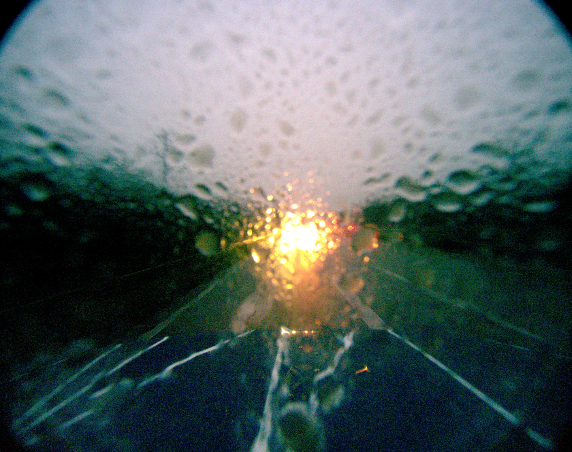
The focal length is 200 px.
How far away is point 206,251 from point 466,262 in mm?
21627

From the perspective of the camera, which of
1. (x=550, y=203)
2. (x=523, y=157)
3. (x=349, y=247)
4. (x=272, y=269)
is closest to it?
(x=272, y=269)

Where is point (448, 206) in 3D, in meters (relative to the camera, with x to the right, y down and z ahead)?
(35.01, -4.63, 43.48)

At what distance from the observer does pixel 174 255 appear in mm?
16119

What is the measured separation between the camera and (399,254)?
442 inches

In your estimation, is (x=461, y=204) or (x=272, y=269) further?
(x=461, y=204)

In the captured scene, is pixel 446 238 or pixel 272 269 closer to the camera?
pixel 272 269

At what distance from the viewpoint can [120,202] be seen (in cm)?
1504

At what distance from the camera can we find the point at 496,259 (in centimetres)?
852

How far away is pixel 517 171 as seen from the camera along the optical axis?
37.9m

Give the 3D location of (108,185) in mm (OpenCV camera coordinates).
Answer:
(-12871, -3054, 14479)

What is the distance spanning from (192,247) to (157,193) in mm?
6397

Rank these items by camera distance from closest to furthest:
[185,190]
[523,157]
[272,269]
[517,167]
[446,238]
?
[272,269], [446,238], [185,190], [523,157], [517,167]

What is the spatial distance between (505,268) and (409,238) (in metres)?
9.57

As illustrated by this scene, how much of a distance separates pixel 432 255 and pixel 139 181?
20037 millimetres

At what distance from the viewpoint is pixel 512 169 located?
4254cm

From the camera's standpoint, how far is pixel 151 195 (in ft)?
53.2

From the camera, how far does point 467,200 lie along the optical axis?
4337 centimetres

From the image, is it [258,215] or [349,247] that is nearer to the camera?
[349,247]

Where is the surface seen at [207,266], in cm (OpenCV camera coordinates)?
(-364, 175, 921)

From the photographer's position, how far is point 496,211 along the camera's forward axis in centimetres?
3542

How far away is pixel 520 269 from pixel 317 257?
7.41 meters

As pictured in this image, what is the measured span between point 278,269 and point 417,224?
183 ft
